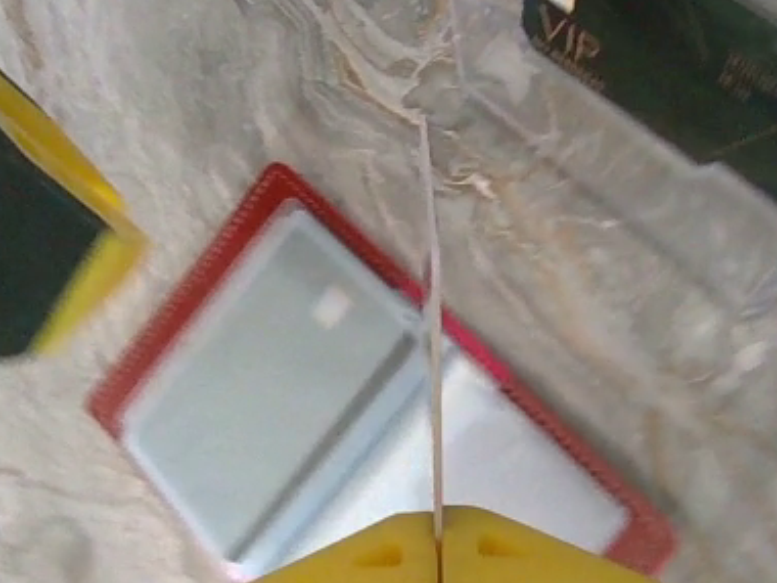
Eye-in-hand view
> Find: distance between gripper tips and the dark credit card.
Around 12.7 cm.
